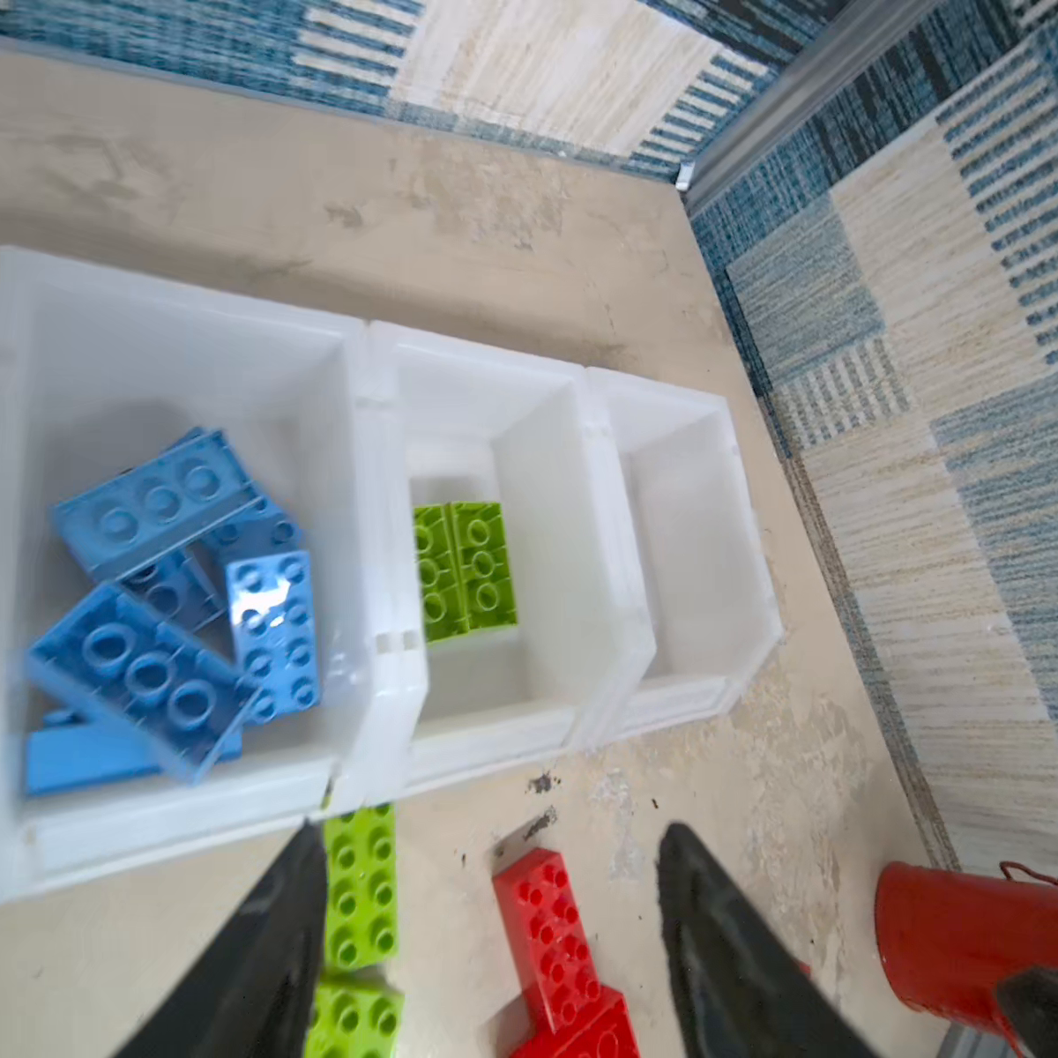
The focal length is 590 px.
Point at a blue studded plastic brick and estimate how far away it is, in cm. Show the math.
Location: (269, 585)
Edges: (266, 557), (281, 713)
Apparent size = √((281 − 266)² + (713 − 557)²) = 157 px
Physical size ≈ 6.0 cm
Distance = focal length × physical size / apparent size = 590 × 6.0 / 157 = 22.5 cm
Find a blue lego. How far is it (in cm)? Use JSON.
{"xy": [139, 516], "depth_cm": 22.1}
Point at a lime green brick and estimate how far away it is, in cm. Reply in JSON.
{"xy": [362, 938], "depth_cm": 24.6}
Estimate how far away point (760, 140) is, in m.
0.564
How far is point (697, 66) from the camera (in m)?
0.489
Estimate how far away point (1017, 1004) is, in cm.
15.2
